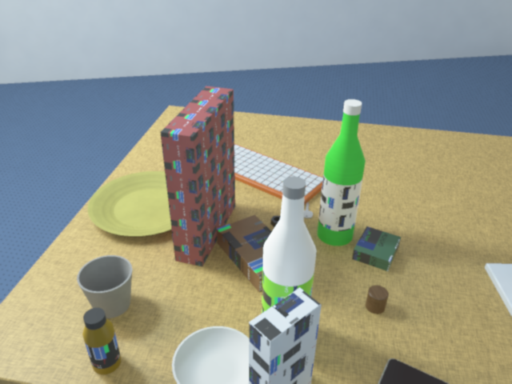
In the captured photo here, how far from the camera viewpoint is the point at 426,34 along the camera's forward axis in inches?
166.23

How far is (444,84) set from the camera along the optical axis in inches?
151.02

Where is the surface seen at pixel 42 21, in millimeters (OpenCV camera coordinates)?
(-1639, -1308, 3538)

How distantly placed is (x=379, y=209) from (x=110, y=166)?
199.3cm

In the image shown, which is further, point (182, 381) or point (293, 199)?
point (182, 381)

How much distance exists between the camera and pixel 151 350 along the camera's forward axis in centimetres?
74.2

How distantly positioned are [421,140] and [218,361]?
0.93 metres

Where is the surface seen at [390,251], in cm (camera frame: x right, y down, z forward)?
(26.2, 11.7, 90.4)

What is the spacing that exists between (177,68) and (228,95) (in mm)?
3243

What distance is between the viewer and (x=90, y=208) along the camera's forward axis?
3.349 feet

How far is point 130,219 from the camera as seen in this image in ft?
3.33

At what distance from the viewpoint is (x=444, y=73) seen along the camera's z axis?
4059 mm

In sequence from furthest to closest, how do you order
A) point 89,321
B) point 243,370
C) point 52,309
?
point 52,309 > point 243,370 > point 89,321

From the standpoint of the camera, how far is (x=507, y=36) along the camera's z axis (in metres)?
4.39

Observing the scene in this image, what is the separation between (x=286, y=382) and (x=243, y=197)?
53.4 centimetres

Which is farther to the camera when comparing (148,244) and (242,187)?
(242,187)

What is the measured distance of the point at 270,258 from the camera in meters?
0.65
